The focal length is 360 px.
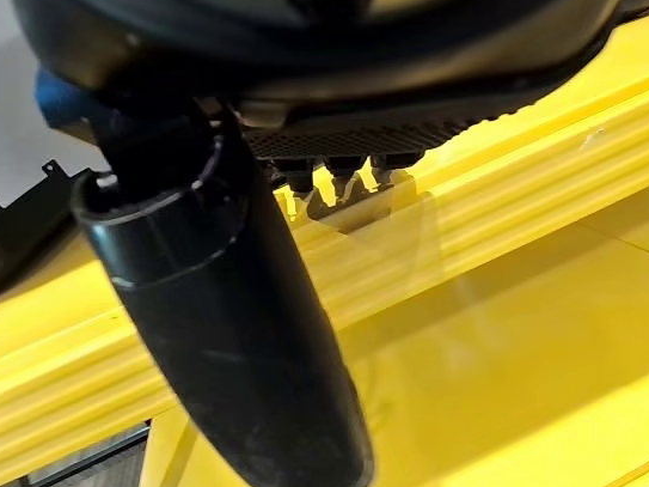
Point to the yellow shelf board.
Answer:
(501, 339)

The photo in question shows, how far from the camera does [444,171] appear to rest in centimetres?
14.0

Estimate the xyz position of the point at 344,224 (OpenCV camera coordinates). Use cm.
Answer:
(0.8, -0.7, 14.0)

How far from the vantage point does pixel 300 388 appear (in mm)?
64

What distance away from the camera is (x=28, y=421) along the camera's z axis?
0.424 ft

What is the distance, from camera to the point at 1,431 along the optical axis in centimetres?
12.8

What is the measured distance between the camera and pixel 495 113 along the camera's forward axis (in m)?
0.061

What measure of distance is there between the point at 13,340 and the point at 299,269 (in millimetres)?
175

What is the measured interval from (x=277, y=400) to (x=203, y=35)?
0.058m

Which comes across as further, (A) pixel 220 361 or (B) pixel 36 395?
(B) pixel 36 395

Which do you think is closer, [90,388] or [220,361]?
[220,361]

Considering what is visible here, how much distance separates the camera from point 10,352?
0.151 m

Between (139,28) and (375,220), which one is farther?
(375,220)

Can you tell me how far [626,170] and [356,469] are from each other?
0.153 m

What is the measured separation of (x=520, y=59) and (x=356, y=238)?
87 mm

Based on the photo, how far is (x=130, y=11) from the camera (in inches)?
1.78

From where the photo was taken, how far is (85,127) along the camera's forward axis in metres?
0.052

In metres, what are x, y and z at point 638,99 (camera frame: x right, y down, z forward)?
(0.122, -0.056, 0.144)
